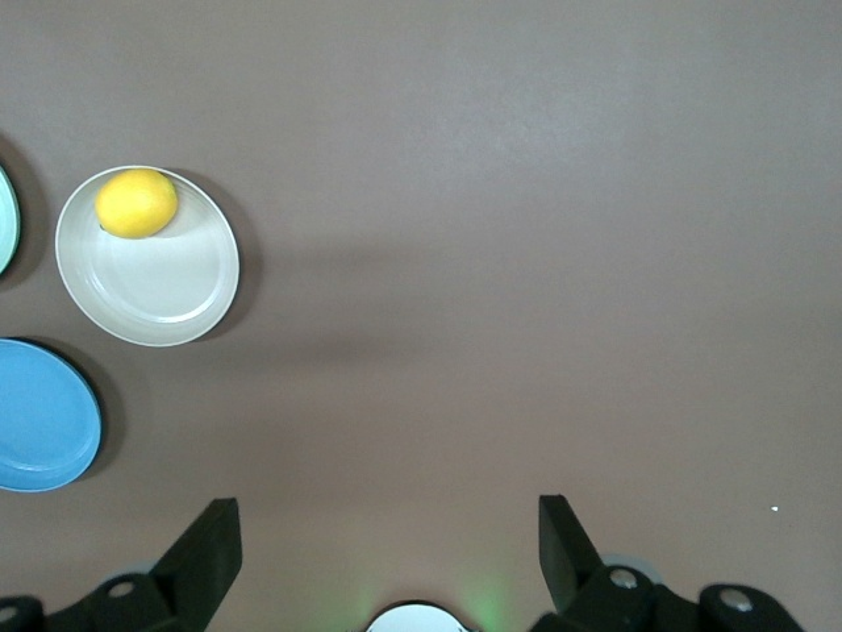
Which side of the frame, left or right, is free of the lemon?
Answer: right
Is the horizontal gap from the lemon to the left edge bigger than half the image width?
Answer: no
